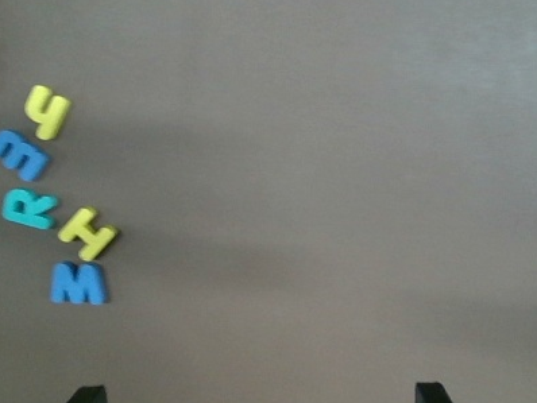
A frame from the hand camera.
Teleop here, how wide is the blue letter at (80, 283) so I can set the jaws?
38 millimetres, roughly.
